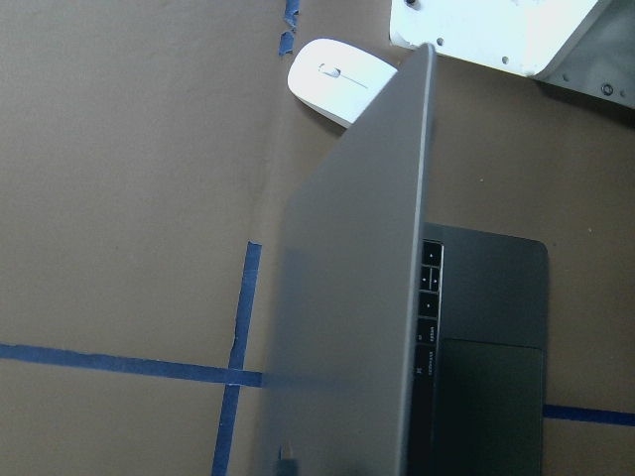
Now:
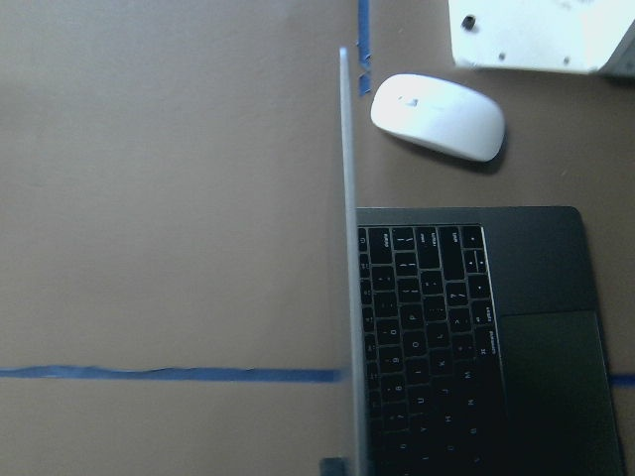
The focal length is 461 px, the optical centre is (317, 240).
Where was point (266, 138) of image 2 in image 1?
[159, 83]
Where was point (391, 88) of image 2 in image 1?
[314, 52]
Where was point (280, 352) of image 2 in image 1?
[138, 339]
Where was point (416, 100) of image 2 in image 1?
[338, 71]
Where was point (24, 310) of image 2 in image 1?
out of view
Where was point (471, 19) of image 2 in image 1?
out of view
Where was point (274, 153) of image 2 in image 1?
[166, 103]
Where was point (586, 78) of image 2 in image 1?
[522, 82]
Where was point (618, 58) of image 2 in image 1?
[556, 66]
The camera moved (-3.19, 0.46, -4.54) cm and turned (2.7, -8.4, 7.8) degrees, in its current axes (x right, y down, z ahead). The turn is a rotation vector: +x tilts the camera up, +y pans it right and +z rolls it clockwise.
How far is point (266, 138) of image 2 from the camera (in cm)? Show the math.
In image 1: (159, 83)
Lens distortion: small
Corrected for the turn = (159, 83) rotated by (-2.7, 8.4, -7.8) degrees = (216, 130)
Shift in x = 216 - 266 = -50 px
Pixels from centre = 216 - 317 = -101 px
Depth = (focal length * move right - pixels from centre * move ahead) / shift = (461 * (-3.19) - (-101) * (-4.54)) / (-50) = (-1470.59 - 458.54) / (-50) = -1929.13 / (-50) = 38.6 cm
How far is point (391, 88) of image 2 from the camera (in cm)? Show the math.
In image 1: (314, 52)
Lens distortion: small
Corrected for the turn = (314, 52) rotated by (-2.7, 8.4, -7.8) degrees = (357, 73)
Shift in x = 357 - 391 = -34 px
Pixels from centre = 357 - 317 = 40 px
Depth = (focal length * move right - pixels from centre * move ahead) / shift = (461 * (-3.19) - 40 * (-4.54)) / (-34) = (-1470.59 - (-181.6)) / (-34) = -1288.99 / (-34) = 37.9 cm
